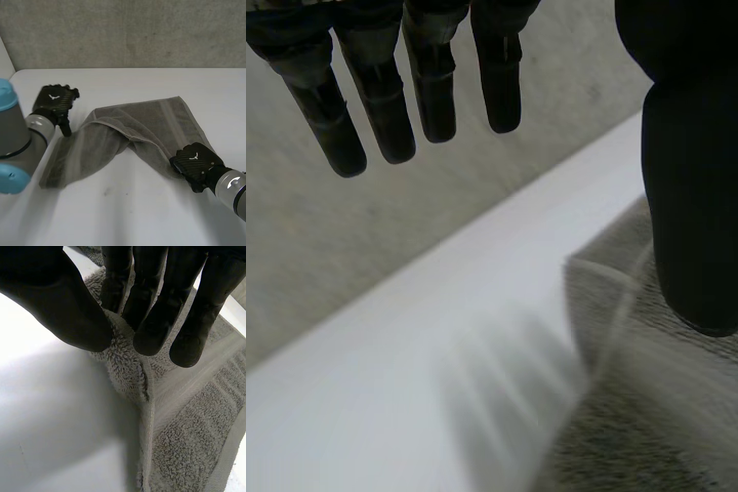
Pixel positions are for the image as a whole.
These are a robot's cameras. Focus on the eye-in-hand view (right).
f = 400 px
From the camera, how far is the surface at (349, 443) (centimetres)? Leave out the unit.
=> 33.0
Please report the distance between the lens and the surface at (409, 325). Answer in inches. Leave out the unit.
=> 18.0
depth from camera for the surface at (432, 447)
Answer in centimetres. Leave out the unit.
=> 27.8
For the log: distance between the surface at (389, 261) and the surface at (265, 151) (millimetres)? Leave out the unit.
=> 227
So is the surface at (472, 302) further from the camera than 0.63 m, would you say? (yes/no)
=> no
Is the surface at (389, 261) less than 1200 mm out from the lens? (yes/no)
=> yes
